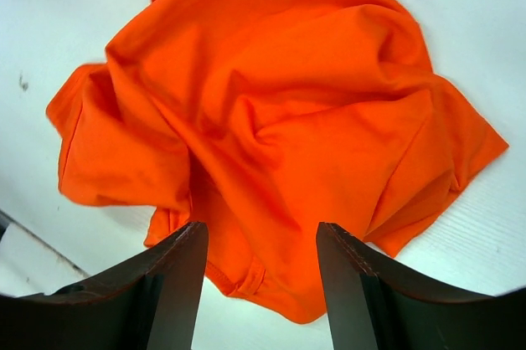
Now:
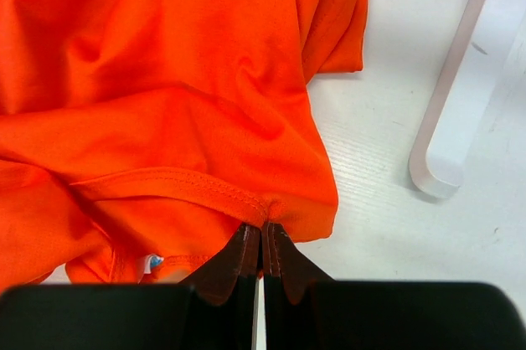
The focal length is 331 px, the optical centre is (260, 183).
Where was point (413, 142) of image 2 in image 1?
out of view
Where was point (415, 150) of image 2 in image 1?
out of view
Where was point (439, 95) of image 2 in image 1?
out of view
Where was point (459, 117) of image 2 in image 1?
out of view
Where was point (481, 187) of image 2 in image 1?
out of view
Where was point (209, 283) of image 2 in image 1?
on the gripper
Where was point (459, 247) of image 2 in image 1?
out of view
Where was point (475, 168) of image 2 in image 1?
out of view
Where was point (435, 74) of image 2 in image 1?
out of view
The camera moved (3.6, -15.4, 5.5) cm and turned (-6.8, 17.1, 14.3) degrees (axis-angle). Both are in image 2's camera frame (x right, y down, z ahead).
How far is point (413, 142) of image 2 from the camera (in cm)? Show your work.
Same point in image 1: out of view, so can't triangulate
Estimated depth ≈ 23.4 cm
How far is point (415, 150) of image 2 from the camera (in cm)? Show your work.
Same point in image 1: out of view, so can't triangulate
Estimated depth ≈ 22.8 cm
